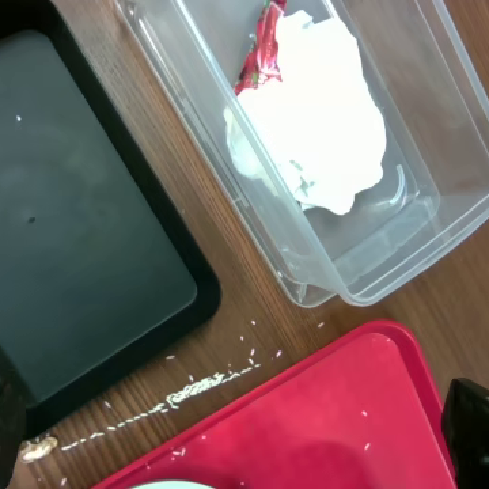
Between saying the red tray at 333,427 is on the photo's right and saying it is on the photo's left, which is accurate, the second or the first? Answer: The first
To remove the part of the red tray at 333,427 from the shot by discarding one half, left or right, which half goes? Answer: Right
